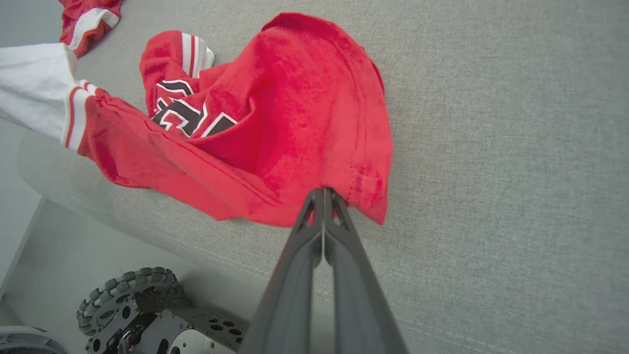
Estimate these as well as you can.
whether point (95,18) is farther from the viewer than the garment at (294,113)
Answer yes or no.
Yes.
